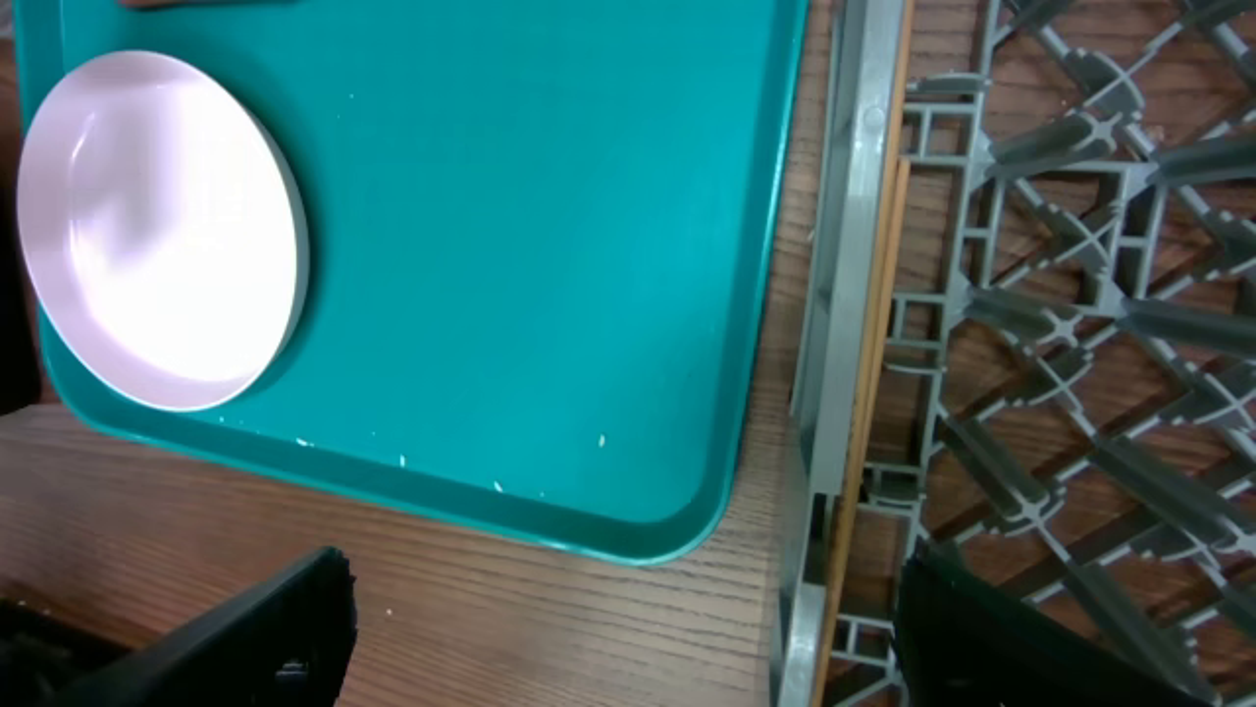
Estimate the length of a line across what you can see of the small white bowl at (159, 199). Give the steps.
Real span ~ 18.2 cm
Edge pixels: (38, 110), (278, 350)
Span in pixels = sqrt((278 - 38)**2 + (350 - 110)**2) = 339 px
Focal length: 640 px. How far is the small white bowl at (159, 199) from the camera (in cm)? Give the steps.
Distance = focal length * real span / span in pixels = 640 * 18.2 / 339 = 34.4 cm
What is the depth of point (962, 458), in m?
0.250
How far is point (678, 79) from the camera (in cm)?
27.2
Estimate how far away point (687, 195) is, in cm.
27.9
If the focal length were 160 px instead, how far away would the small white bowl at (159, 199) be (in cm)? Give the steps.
Distance = focal length * real span / span in pixels = 160 * 18.2 / 339 = 8.6 cm
